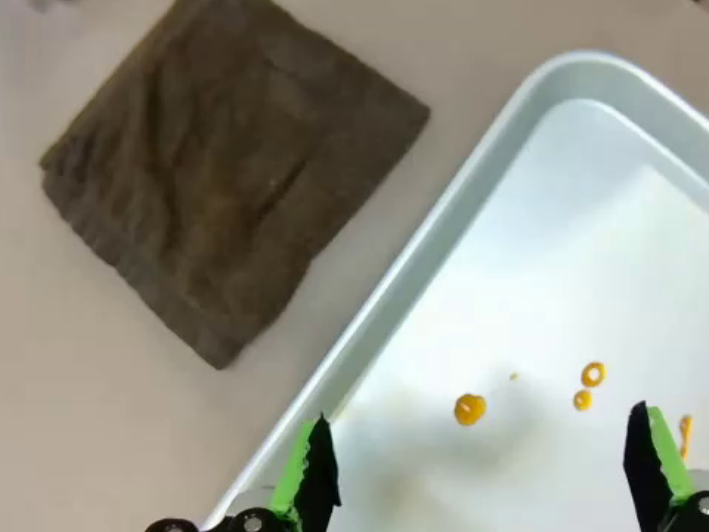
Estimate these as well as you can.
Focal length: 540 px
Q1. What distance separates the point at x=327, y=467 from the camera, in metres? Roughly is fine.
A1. Approx. 0.13 metres.

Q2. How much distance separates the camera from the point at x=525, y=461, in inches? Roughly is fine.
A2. Approx. 9 inches.

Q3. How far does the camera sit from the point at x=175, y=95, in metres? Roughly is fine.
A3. Approx. 0.26 metres.

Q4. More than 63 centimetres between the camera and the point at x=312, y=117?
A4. No.

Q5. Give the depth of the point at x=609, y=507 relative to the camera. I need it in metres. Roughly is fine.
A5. Approx. 0.22 metres.

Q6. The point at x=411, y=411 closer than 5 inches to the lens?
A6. No.

